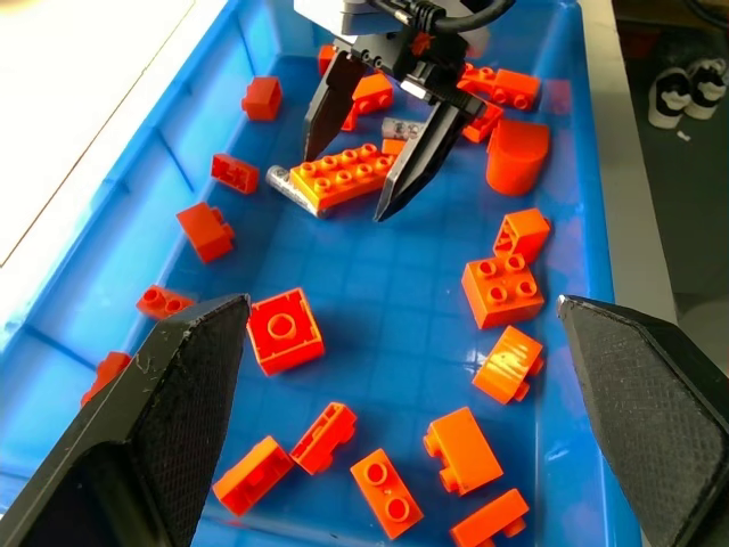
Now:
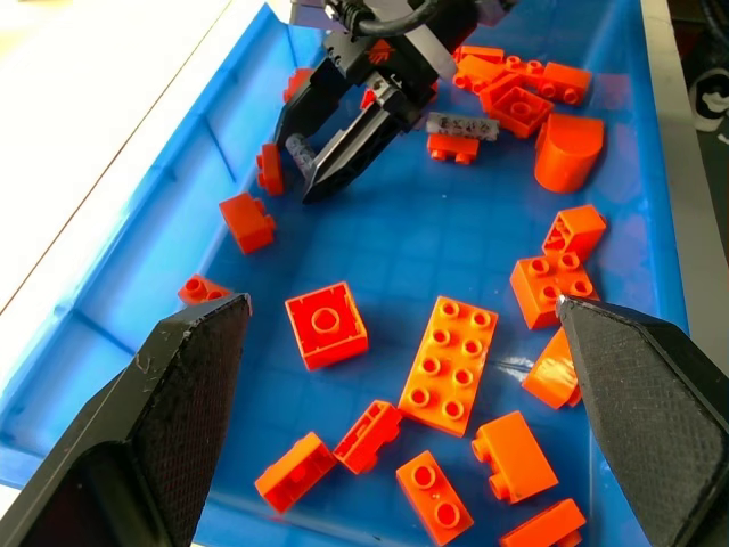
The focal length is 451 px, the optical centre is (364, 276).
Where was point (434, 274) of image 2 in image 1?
[389, 277]
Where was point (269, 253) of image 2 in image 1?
[228, 261]
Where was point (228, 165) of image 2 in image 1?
[185, 176]
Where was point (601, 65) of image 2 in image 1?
[549, 72]
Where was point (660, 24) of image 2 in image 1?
[605, 31]
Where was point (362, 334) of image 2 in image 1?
[317, 338]
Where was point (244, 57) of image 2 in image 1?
[198, 68]
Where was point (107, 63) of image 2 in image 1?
[63, 72]
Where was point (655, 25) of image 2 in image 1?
[601, 32]
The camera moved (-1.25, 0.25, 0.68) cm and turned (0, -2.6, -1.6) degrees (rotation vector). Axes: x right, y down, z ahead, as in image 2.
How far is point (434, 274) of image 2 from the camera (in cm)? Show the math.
In image 1: (389, 277)
Lens distortion: small
With the camera's turn undone = (389, 277) rotated by (0, 2.6, 1.6) degrees = (410, 278)
Shift in x = 410 - 434 = -24 px
Pixels from centre = 410 - 364 = 46 px
Depth = (focal length * move right - pixels from centre * move ahead) / shift = (451 * (-1.25) - 46 * 0.68) / (-24) = (-563.75 - 31.28) / (-24) = -595.03 / (-24) = 24.8 cm
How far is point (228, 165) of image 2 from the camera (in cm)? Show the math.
In image 1: (185, 176)
Lens distortion: small
With the camera's turn undone = (185, 176) rotated by (0, 2.6, 1.6) degrees = (211, 173)
Shift in x = 211 - 228 = -17 px
Pixels from centre = 211 - 364 = -153 px
Depth = (focal length * move right - pixels from centre * move ahead) / shift = (451 * (-1.25) - (-153) * 0.68) / (-17) = (-563.75 - (-104.04)) / (-17) = -459.71 / (-17) = 27.0 cm
